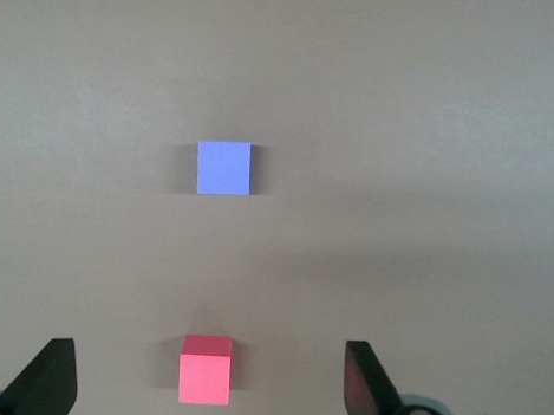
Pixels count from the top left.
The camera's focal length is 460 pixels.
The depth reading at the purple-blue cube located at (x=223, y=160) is 530 millimeters.
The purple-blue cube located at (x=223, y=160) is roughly 60 millimeters across.
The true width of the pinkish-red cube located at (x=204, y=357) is 60 millimeters.
